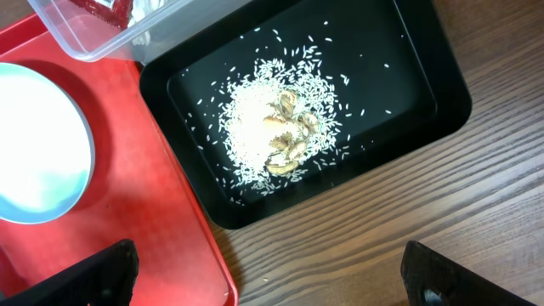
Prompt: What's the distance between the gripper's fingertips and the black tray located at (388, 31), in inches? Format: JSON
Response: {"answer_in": 10.2}

